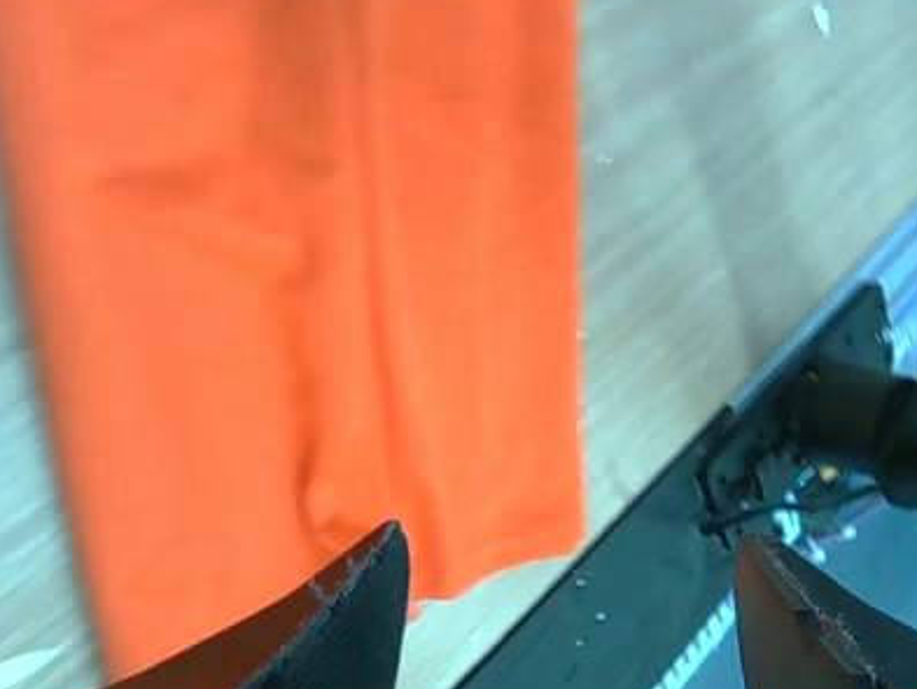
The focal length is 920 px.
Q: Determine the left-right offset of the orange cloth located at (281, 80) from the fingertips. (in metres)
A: left by 0.096
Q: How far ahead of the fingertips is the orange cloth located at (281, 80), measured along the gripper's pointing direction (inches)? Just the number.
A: 7.4
